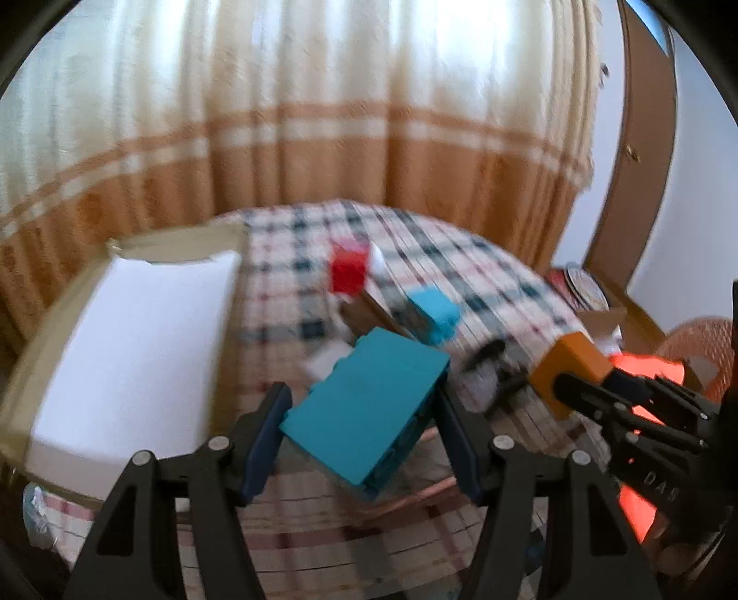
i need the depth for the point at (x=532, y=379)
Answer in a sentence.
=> The point at (x=532, y=379) sits 15.3 cm from the camera.
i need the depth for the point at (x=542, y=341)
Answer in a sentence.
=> The point at (x=542, y=341) sits 23.0 cm from the camera.
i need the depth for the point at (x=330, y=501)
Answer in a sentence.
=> The point at (x=330, y=501) sits 13.3 cm from the camera.
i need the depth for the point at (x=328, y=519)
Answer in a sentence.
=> The point at (x=328, y=519) sits 12.4 cm from the camera.
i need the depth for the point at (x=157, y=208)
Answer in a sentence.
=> The point at (x=157, y=208) sits 41.7 cm from the camera.
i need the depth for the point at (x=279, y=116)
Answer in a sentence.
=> The point at (x=279, y=116) sits 37.4 cm from the camera.
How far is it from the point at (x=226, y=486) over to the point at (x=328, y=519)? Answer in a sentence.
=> The 3D distance between the point at (x=226, y=486) and the point at (x=328, y=519) comes to 9.2 cm.
